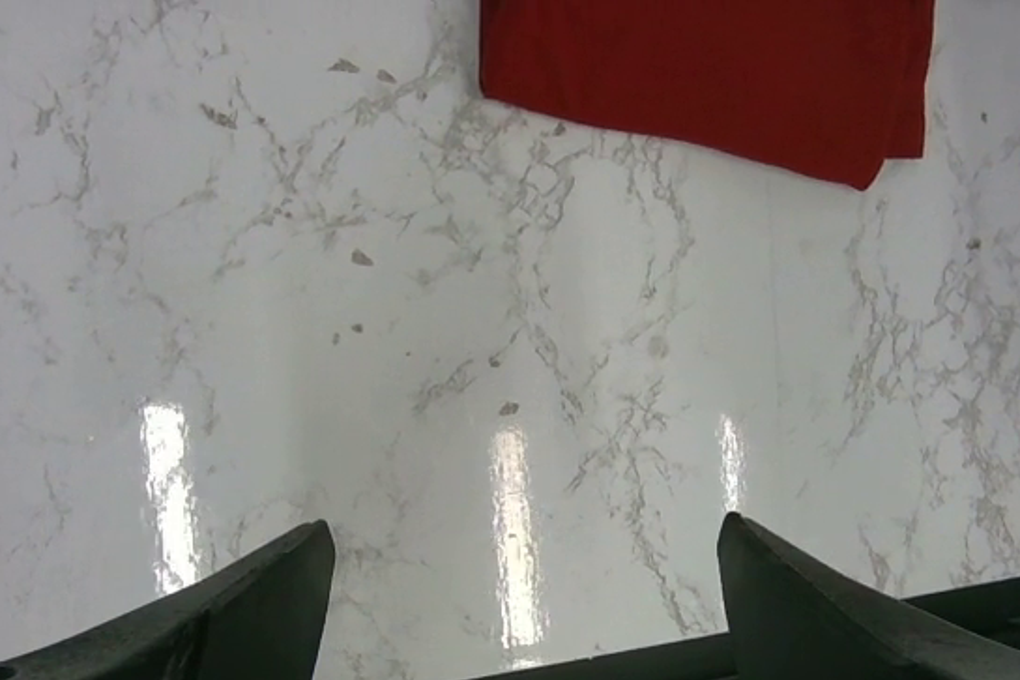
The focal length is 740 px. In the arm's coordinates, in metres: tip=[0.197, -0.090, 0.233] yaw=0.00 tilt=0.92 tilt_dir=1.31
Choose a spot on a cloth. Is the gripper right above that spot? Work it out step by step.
Cloth: at (805, 83)
Going straight down, the gripper lands at: (386, 485)
Offset right in the picture: about 0.232 m
Offset up in the picture: about 0.221 m
Picture right, in the arm's axes = (cos(yaw), sin(yaw)) = (cos(0.00), sin(0.00)) = (1.000, 0.000)
Picture up, in the arm's axes = (-sin(yaw), cos(yaw)) = (0.000, 1.000)
Move = offset right * picture right + offset up * picture up = 0.232 * (1.000, 0.000) + 0.221 * (0.000, 1.000) = (0.232, 0.221) m
New position = tip + move = (0.197, -0.090) + (0.232, 0.221) = (0.429, 0.131) m
Length of the move = sqrt(0.232^2 + 0.221^2) = 0.320 m
Lined up (within 0.02 m)? 0.320 >= 0.02, so no
